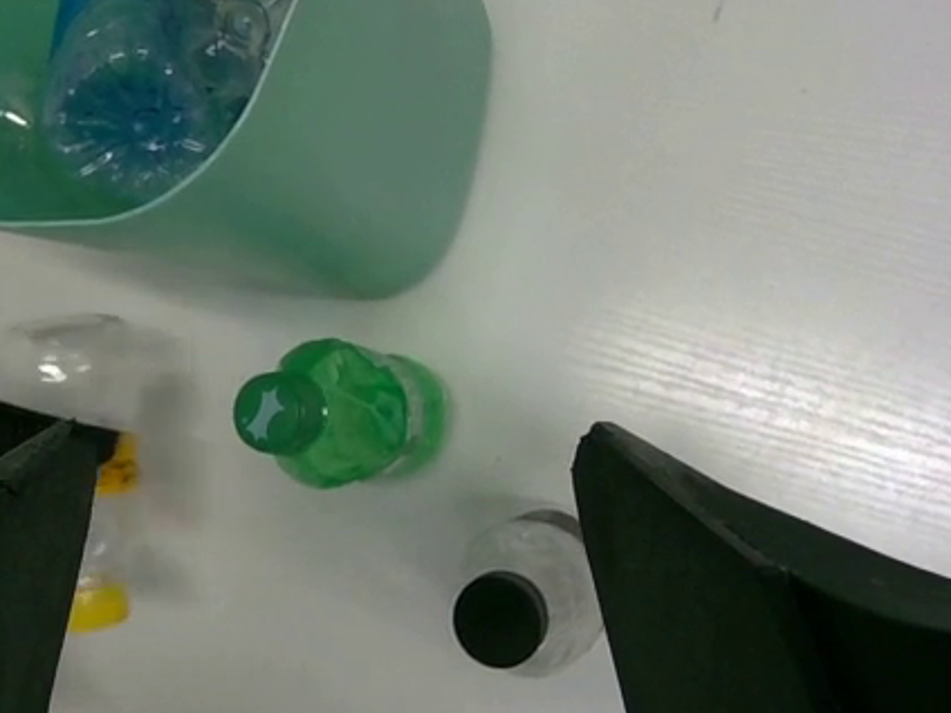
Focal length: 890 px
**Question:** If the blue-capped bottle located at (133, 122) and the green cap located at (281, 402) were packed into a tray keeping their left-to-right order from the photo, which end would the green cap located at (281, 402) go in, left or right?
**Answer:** right

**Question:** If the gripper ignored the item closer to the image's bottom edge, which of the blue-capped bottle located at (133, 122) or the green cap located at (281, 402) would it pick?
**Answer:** the blue-capped bottle

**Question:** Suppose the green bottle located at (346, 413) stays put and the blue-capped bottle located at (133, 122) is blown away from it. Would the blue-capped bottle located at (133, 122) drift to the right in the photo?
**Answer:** no

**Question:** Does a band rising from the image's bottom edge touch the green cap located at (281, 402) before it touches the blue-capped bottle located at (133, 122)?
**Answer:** yes

